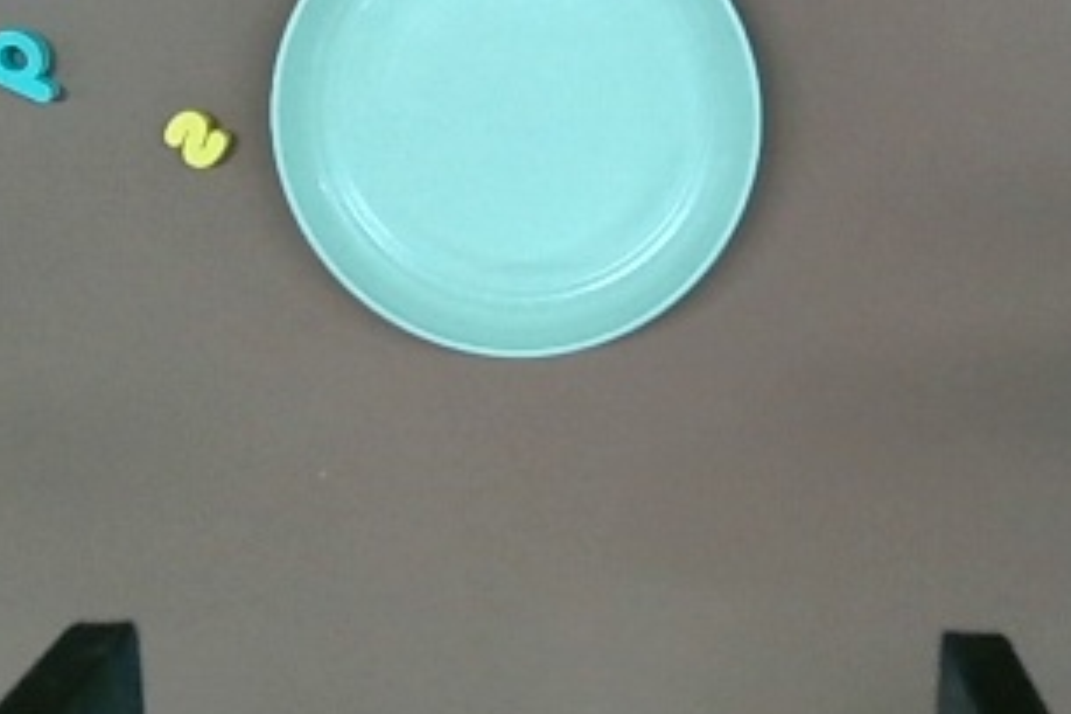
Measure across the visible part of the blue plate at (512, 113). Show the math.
Physical size ≈ 19.8 cm
Opposite edges: (274, 115), (761, 115)
Apparent size = 761 − 274 = 487 px
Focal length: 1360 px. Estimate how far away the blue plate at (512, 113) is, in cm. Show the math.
Distance from the camera = focal length × physical size ÷ apparent size = 1360 × 19.8 ÷ 487 = 55.3 cm
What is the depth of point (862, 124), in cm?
57.5
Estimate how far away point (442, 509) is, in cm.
61.2
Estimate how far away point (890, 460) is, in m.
0.606
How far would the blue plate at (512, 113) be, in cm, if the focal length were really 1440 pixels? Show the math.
Distance from the camera = focal length × physical size ÷ apparent size = 1440 × 19.8 ÷ 487 = 58.5 cm
